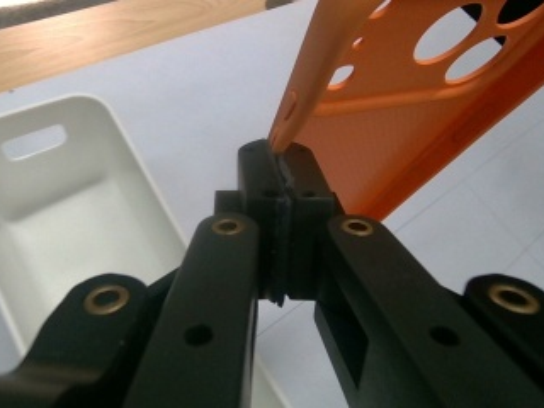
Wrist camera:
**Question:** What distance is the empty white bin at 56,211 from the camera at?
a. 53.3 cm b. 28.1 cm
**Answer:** b

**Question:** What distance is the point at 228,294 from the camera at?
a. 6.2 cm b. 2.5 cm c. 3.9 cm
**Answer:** a

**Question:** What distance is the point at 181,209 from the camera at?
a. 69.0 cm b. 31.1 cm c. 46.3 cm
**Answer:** b

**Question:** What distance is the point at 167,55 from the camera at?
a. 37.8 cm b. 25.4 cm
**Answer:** a

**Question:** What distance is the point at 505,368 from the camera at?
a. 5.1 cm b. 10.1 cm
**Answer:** a

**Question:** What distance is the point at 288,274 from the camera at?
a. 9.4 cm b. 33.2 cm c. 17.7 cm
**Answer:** a

